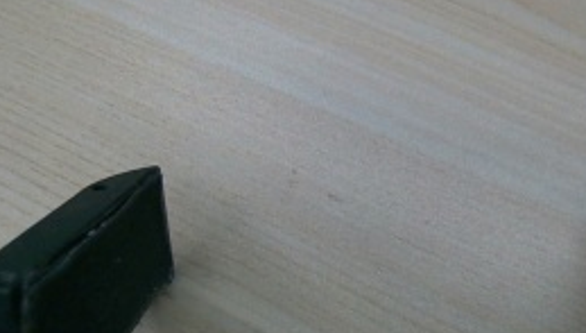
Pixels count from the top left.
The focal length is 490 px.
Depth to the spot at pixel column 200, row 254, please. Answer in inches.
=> Roughly 4.7in.
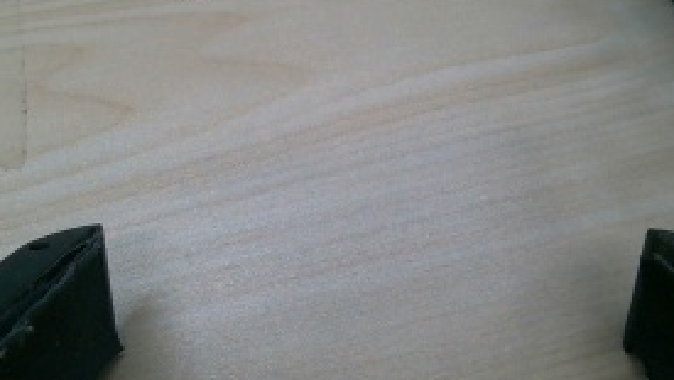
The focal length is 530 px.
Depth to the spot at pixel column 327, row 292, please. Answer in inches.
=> Roughly 3.9in.
